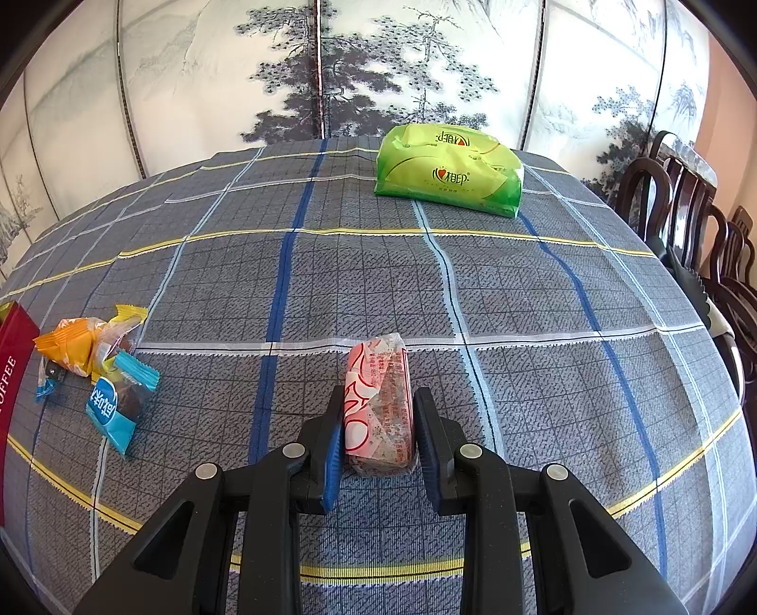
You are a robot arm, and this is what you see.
Which would you need a smaller bag to carry, the green tissue pack or the pink snack? the pink snack
If a slot were cut just big enough for the pink snack to pass through lying flat, could the green tissue pack also pass through it? no
If you walked around to the far side and faced the camera, would the blue packet at <132, 374> be on your right or left relative to the green tissue pack? right
If a hand at the photo's centre retreats from the blue packet at <132, 374>, does it go left or right? right
After turning the picture upside down, would the blue packet at <132, 374> end up nearer the bottom edge than the green tissue pack? no
